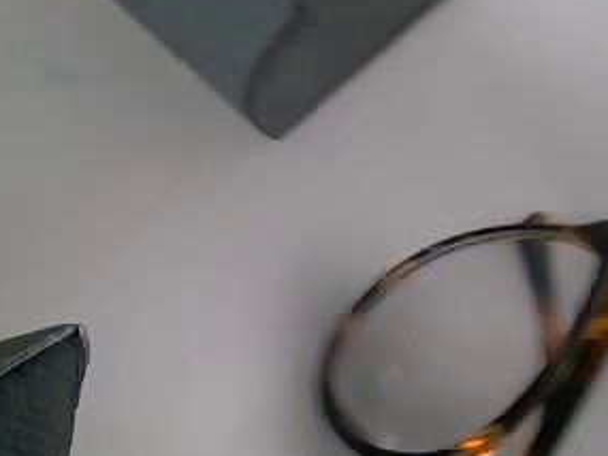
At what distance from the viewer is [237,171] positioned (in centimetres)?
18.1

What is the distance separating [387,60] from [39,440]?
5.01 inches

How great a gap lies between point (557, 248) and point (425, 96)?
4.5 centimetres

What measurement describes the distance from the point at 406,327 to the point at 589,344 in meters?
0.033

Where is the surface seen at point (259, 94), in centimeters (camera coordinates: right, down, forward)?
(-0.9, -2.7, 17.5)

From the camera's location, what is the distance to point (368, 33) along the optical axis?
0.603 ft

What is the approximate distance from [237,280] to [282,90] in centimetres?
4.1

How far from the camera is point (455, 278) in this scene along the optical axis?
0.161 metres

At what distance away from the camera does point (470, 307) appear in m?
0.158

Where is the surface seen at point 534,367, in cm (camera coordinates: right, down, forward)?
(4.1, 2.5, 15.0)

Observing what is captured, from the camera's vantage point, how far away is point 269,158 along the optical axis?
0.182 metres

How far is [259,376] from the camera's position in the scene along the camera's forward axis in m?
0.159

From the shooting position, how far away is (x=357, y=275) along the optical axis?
6.49 inches

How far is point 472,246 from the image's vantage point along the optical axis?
0.535 feet

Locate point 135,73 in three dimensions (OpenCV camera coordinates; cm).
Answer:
(-3.9, -3.6, 19.8)

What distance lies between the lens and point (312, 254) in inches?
6.64
